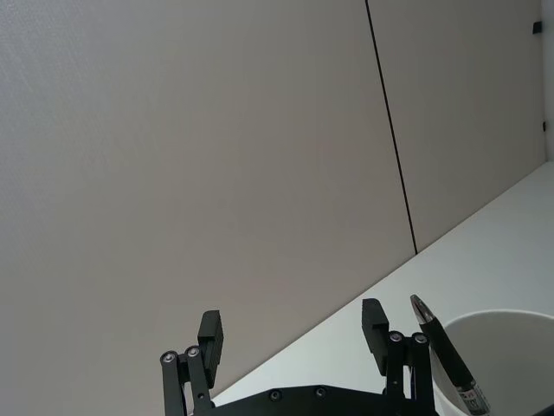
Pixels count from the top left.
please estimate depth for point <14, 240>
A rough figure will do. approximately 27 centimeters
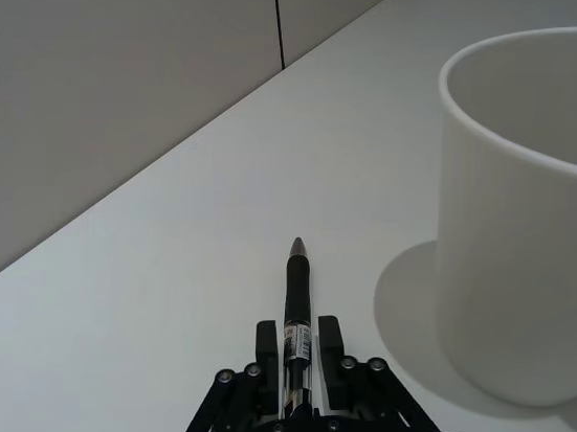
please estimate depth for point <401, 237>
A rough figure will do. approximately 23 centimeters
